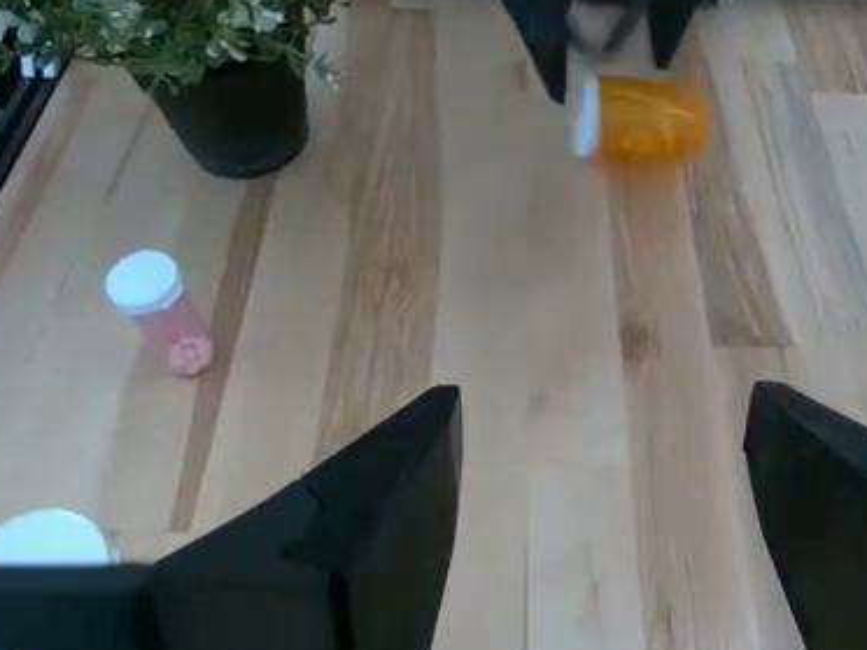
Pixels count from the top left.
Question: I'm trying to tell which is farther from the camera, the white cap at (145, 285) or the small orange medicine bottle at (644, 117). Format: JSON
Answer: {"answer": "small orange medicine bottle"}

